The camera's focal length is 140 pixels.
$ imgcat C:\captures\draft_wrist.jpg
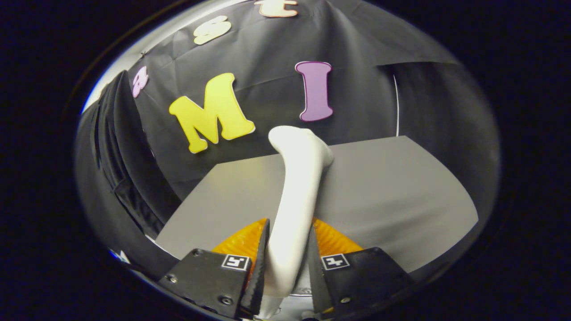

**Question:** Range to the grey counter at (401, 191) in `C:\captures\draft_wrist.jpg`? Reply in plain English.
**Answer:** It's about 13.5 centimetres away.

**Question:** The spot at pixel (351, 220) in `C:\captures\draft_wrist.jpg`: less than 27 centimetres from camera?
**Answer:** yes

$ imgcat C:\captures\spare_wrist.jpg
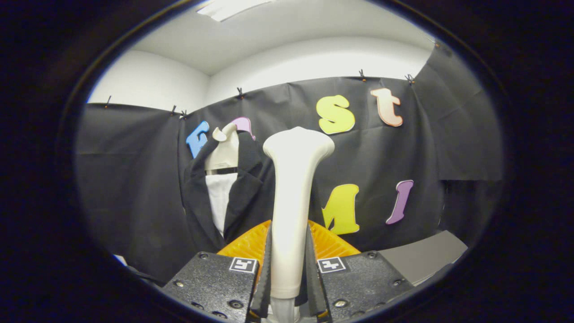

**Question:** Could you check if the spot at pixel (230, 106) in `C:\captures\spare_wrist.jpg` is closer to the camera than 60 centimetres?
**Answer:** no

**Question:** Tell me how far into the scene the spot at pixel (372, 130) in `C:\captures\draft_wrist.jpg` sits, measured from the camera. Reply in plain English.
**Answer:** 51.3 centimetres, roughly.

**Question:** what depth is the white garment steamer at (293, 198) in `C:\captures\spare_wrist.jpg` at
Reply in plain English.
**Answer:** 12.4 centimetres, roughly.

